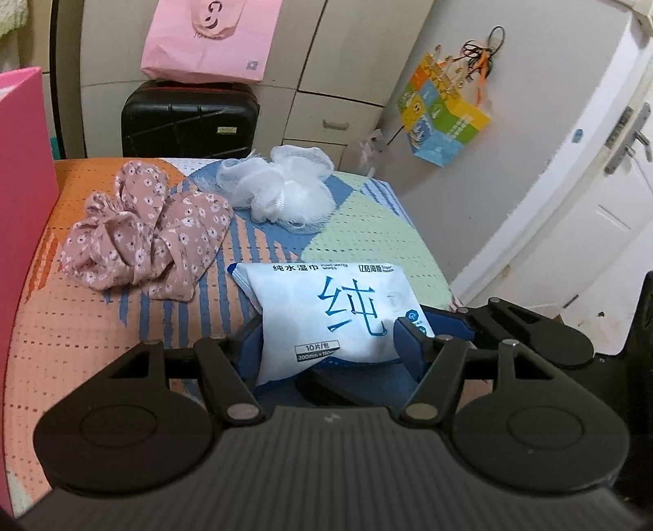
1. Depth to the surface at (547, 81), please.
About 45.7 cm from the camera.
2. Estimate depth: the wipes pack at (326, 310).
Around 15.7 cm.
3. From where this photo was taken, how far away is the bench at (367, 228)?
The depth is 27.2 cm.
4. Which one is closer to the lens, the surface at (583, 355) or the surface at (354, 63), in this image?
The nearer one is the surface at (583, 355).
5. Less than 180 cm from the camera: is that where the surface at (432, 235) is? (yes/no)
yes
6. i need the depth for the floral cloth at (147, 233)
Around 13.8 cm.
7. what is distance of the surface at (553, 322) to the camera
About 14.5 cm from the camera.
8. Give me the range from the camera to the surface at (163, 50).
The surface at (163, 50) sits about 52.4 cm away.
